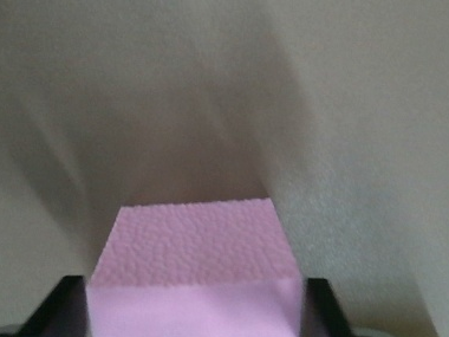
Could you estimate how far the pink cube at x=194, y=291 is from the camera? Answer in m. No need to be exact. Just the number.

0.13

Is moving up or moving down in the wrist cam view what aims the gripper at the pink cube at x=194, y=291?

up

